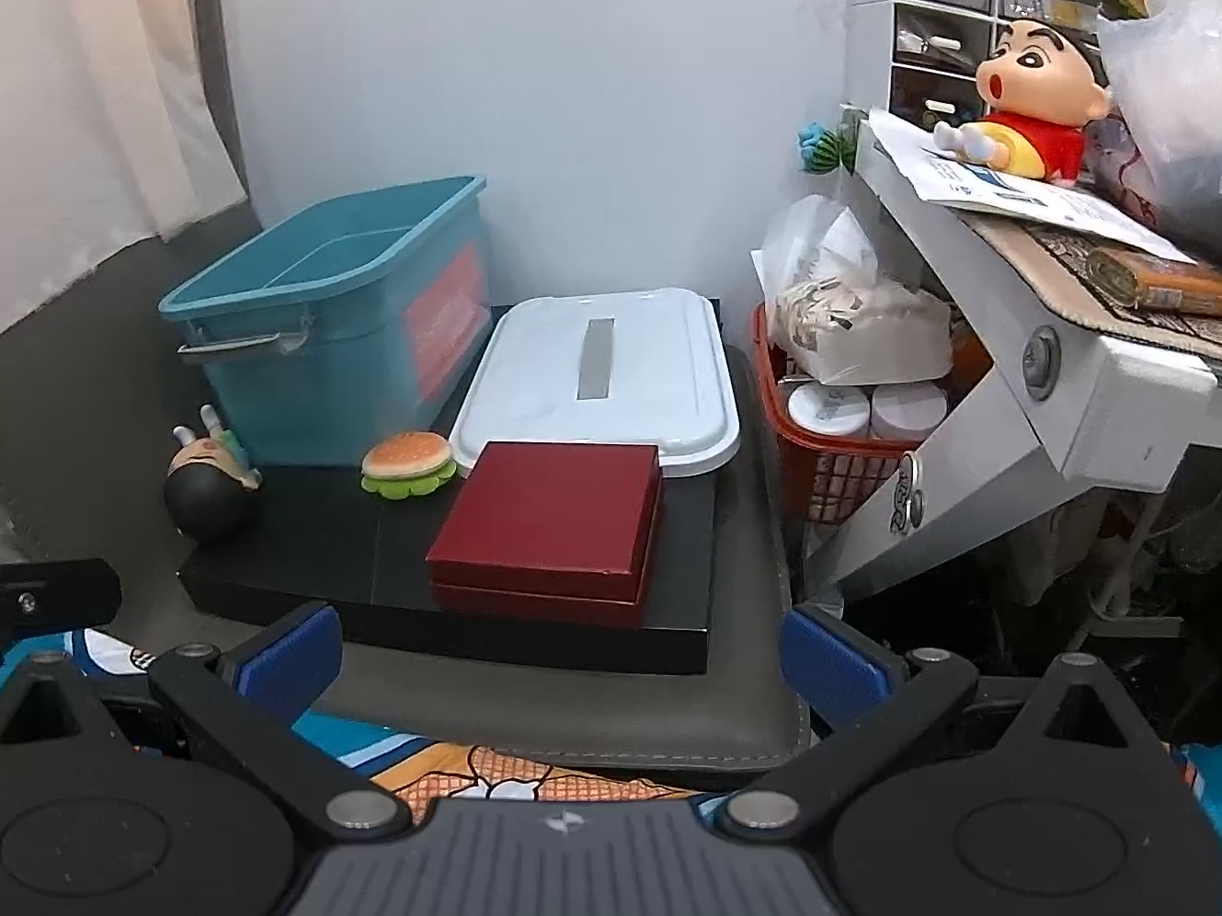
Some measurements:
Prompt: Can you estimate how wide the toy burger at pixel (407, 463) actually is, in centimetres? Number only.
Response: 6.6

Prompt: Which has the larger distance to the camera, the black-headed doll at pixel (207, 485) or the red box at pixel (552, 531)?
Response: black-headed doll

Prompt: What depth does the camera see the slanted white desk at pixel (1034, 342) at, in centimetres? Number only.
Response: 16.0

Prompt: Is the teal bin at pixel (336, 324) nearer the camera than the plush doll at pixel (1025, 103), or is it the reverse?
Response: plush doll

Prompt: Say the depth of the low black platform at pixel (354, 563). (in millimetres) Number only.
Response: 405

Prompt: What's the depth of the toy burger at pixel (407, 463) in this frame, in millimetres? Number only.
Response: 433

